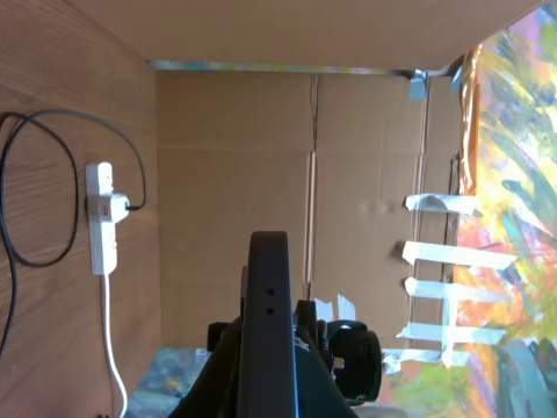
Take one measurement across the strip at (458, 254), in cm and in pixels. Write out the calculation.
Actual size ≈ 33.0 cm
Endpoints: (403, 252), (515, 258)
Apparent size = √((515 − 403)² + (258 − 252)²) = 112 px
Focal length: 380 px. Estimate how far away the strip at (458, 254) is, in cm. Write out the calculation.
Distance from the camera = focal length × actual size ÷ apparent size = 380 × 33.0 ÷ 112 = 112.0 cm
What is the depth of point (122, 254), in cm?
83.2
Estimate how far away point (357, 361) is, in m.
0.297
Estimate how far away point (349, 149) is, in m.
1.044
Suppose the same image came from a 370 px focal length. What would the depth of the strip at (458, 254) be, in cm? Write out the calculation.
Distance from the camera = focal length × actual size ÷ apparent size = 370 × 33.0 ÷ 112 = 109.0 cm
